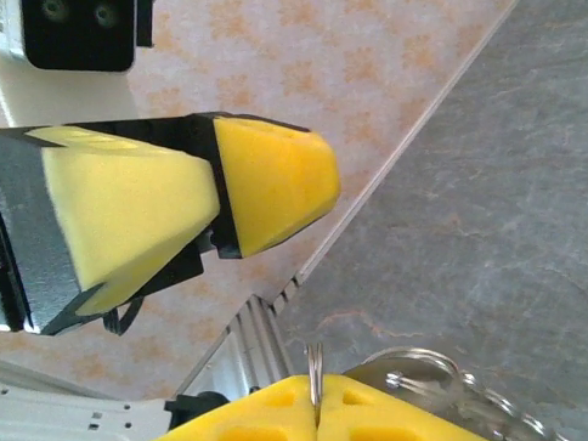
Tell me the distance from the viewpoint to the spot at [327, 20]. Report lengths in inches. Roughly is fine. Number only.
26
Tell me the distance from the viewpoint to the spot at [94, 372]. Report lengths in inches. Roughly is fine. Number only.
31
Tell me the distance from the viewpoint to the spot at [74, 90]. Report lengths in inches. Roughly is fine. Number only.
7
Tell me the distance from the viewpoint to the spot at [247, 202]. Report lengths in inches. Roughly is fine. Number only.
7
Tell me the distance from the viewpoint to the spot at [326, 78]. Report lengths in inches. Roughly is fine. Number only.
27
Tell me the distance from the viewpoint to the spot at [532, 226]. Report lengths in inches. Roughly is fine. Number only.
17
